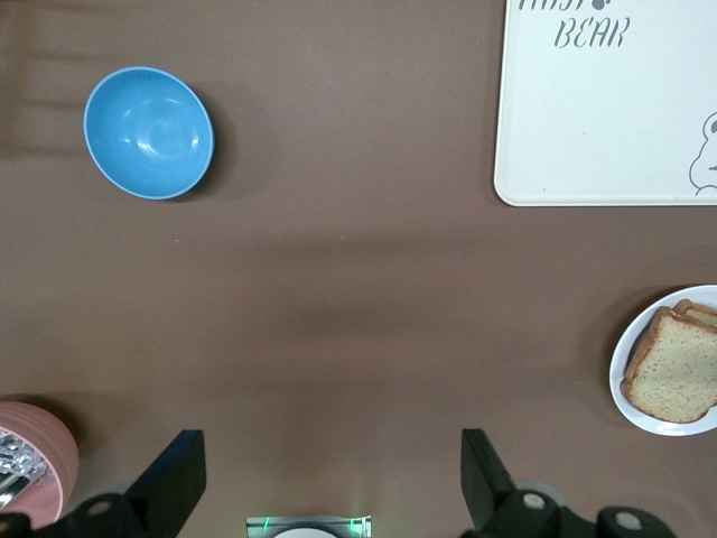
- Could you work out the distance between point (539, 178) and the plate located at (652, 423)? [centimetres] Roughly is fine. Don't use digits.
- thirty-nine centimetres
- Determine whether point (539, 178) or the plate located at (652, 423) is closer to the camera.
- point (539, 178)
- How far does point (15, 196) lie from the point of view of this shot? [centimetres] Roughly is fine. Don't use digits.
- fifty-two centimetres
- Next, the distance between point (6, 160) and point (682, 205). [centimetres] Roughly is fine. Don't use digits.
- eighty-two centimetres
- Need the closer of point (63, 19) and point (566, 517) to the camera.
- point (566, 517)
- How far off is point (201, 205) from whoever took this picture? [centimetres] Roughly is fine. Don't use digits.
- fifty-three centimetres
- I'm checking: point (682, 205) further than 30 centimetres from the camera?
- yes
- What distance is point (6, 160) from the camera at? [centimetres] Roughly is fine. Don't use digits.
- fifty-one centimetres
